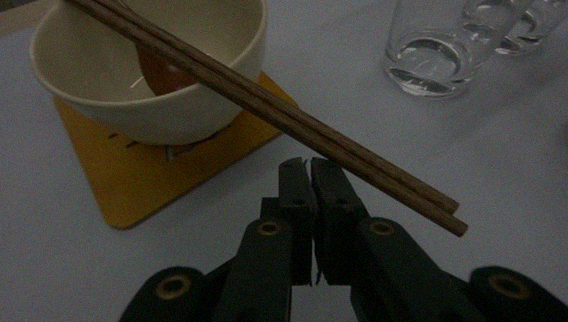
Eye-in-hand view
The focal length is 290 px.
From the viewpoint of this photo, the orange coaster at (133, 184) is 0.176 meters away.
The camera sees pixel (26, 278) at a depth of 0.154 meters.
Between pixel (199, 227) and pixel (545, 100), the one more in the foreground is pixel (199, 227).
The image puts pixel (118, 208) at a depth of 0.169 meters.
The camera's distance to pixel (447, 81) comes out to 0.193 meters.
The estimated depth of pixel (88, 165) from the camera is 0.186 meters.
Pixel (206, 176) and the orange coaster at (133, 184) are 0.045 meters apart.
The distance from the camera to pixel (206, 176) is 0.178 meters.
